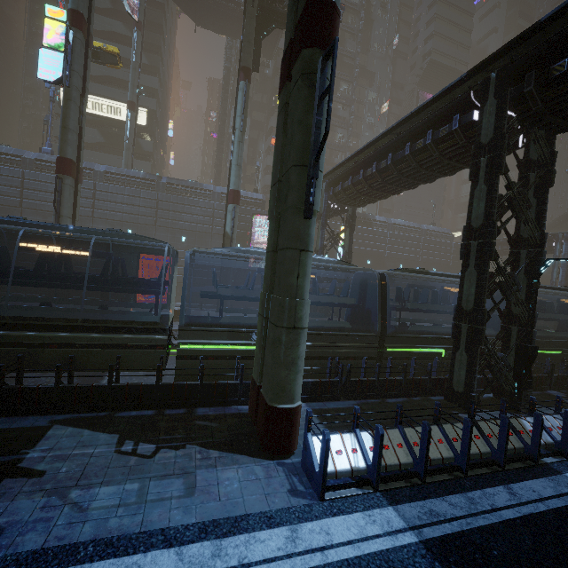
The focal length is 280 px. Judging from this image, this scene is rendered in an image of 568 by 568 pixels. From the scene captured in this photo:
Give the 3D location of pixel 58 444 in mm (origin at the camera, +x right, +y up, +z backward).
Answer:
(-4955, -3514, -6230)

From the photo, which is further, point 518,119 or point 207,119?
point 207,119

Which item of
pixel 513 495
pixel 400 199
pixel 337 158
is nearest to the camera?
pixel 513 495

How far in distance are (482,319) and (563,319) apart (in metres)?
11.7

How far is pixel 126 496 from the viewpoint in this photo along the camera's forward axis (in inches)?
198

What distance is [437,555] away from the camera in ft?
14.7

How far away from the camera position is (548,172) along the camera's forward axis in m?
10.4

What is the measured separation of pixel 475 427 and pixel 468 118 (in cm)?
1091

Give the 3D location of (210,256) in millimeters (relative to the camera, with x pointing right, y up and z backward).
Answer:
(-8532, 3154, -33094)

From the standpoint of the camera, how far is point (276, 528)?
4672 millimetres

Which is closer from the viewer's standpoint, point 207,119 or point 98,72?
point 98,72

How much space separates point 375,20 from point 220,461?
234 feet

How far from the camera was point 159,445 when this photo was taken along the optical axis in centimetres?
654

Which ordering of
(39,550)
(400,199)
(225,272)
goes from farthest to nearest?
(400,199)
(225,272)
(39,550)

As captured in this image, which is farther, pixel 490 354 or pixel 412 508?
pixel 490 354

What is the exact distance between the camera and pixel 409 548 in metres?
4.55

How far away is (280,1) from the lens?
2289 centimetres

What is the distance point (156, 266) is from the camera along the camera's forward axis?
31359 millimetres

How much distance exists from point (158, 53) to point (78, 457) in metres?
53.6

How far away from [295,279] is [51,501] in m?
5.83

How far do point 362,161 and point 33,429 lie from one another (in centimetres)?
1870

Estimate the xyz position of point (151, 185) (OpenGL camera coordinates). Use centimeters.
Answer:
(-1456, 1086, -3116)

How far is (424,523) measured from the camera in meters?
5.07
